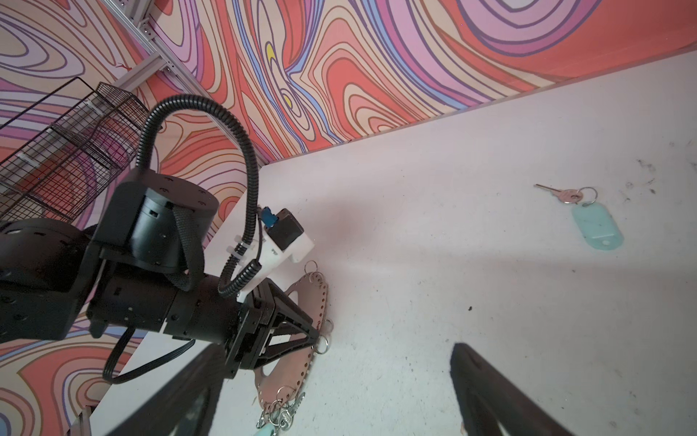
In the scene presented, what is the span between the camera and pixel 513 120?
348mm

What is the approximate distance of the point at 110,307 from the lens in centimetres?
18.7

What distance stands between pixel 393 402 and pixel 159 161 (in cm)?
74.9

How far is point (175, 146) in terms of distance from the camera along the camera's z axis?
0.689 m

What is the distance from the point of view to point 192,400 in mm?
74

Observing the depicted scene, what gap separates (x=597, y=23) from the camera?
307 millimetres

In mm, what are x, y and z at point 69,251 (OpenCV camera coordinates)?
(-195, 24, 179)

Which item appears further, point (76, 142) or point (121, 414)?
point (76, 142)

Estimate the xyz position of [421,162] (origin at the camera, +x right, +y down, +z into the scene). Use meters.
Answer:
(0.145, -0.086, 0.404)

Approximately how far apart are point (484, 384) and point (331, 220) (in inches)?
14.89

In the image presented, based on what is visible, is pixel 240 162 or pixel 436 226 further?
pixel 240 162

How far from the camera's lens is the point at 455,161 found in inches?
14.33

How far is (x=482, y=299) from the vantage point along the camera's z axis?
0.238m

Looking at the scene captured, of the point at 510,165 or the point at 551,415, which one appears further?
the point at 510,165

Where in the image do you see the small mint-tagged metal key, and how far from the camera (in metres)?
[598, 226], 0.220 metres

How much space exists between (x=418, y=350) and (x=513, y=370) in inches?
3.08

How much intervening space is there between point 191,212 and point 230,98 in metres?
0.650

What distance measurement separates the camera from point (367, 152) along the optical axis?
517mm
